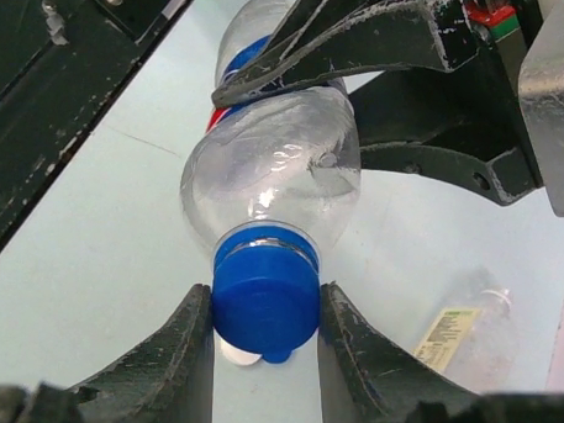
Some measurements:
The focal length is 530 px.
(1) Distance of the blue cap at (267,292) from the lens?
[A] 20 centimeters
[B] 13 centimeters
Solution: [B]
(2) From the camera's point of view, is the pale-labelled bottle at (470,336) or the surface at (326,215) farther away?
[A] the surface at (326,215)
[B] the pale-labelled bottle at (470,336)
Solution: [B]
(3) Has the surface at (296,152) got more than 10 centimeters of space between it and the camera?
[A] Yes
[B] No
Solution: [A]
